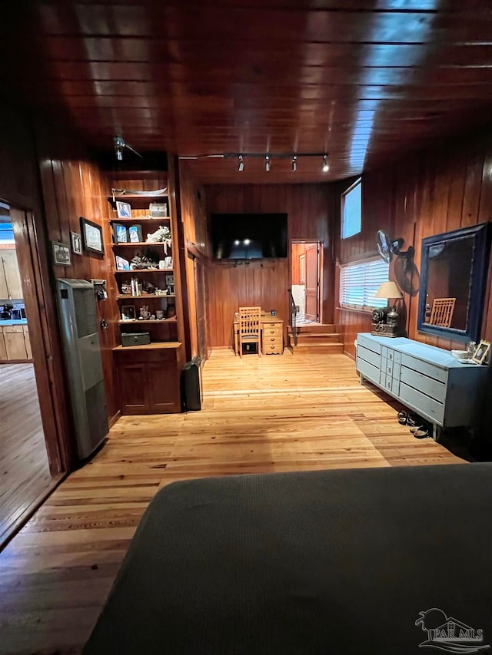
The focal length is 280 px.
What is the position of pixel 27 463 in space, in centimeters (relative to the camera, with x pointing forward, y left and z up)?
(247, 191, -119)

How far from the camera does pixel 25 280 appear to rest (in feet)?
7.09

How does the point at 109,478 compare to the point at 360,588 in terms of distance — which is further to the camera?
the point at 109,478

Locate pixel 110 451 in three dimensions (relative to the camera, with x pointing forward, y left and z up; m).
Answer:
(2.65, 1.27, -1.17)

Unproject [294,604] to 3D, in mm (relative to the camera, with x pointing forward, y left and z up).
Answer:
(750, -128, -737)

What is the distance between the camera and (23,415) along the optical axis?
3387 mm

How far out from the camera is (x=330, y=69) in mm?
1911

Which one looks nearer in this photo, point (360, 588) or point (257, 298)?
point (360, 588)

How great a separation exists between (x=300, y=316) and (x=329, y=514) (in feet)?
25.2

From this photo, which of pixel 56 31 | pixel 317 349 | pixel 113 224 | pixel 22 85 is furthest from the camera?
pixel 317 349

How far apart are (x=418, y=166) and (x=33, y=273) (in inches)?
168

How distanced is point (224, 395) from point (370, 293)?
3.03 meters

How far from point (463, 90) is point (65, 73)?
9.36ft

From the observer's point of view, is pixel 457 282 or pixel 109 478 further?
pixel 457 282

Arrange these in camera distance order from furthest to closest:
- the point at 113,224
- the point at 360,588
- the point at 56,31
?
1. the point at 113,224
2. the point at 56,31
3. the point at 360,588

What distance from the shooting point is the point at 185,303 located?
143 inches

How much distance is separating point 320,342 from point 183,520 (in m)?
5.41

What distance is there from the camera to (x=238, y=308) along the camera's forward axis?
641 centimetres

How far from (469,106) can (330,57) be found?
1.45m

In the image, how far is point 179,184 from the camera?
3.51 metres

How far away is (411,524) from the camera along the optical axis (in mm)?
986

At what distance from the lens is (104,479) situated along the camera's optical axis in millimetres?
2275

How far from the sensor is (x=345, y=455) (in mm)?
2480
